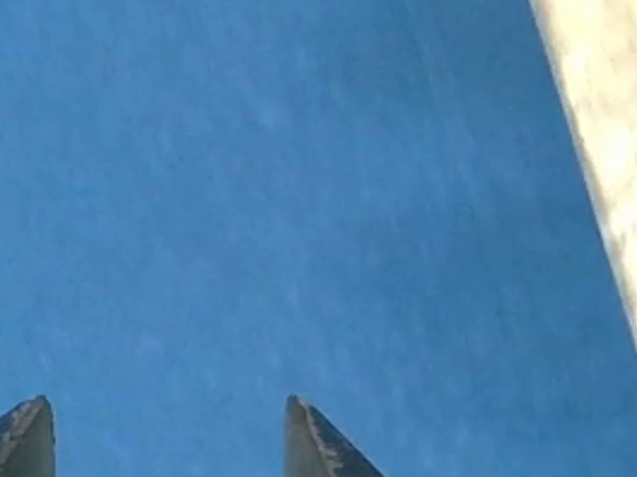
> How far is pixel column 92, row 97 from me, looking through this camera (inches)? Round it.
Somewhere near 9 in.
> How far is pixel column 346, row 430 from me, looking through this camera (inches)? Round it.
Somewhere near 10 in.
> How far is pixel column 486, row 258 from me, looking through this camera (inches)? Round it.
Somewhere near 9 in.
